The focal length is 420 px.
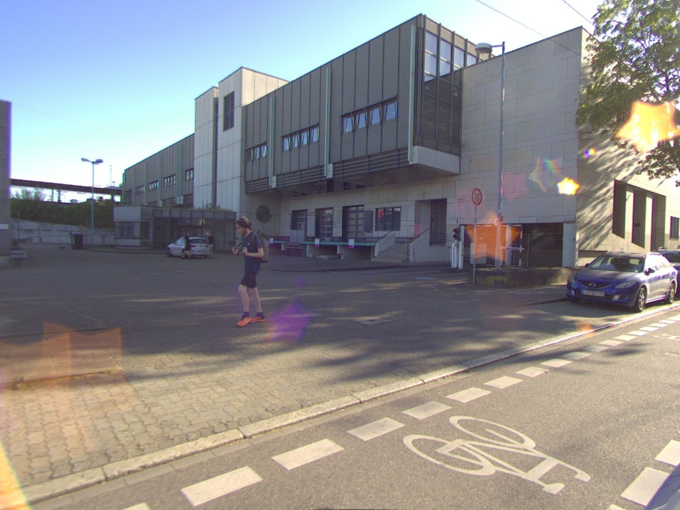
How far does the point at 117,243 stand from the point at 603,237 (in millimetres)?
39109

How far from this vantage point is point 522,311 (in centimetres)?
937

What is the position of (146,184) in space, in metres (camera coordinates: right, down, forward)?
(-29.67, -10.51, 66.00)

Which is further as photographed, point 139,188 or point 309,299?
point 139,188

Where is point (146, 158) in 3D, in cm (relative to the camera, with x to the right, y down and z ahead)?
(-2975, -1437, 6621)

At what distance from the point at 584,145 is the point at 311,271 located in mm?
14489

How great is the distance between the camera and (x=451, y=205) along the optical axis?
84.2 feet

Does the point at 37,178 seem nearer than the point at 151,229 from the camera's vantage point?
No

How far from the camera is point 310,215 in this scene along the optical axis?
3780cm

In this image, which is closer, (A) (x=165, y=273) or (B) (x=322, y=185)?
(A) (x=165, y=273)

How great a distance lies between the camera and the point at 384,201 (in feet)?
99.3

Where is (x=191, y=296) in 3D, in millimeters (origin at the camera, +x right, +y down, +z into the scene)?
(-3446, 931, 10008)

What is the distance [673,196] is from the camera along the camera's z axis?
97.7 feet

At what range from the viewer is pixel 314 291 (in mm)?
11264

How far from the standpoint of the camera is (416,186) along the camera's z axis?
2791cm

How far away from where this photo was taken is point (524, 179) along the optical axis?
22813 mm

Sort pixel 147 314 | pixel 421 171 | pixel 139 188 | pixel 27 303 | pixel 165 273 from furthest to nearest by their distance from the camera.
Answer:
pixel 139 188 > pixel 421 171 > pixel 165 273 > pixel 27 303 > pixel 147 314

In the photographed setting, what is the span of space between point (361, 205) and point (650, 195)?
64.6 ft

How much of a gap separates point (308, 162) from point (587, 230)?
18.9 metres

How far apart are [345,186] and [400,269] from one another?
15.7 meters

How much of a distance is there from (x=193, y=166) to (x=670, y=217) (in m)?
45.4

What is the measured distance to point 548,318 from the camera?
8.88 m

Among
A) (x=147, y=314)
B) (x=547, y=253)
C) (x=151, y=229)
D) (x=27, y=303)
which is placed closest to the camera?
(x=147, y=314)
